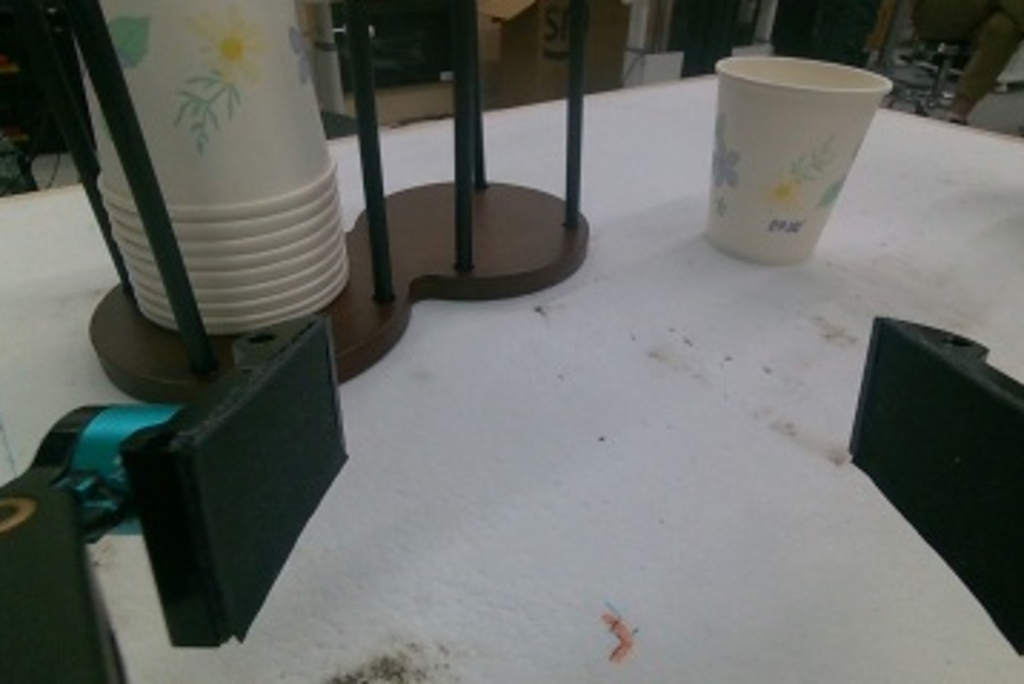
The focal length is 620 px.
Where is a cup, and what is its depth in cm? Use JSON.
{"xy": [790, 158], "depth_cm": 26.5}
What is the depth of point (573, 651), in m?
0.132
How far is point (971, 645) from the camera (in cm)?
13.8
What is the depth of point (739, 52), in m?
2.424
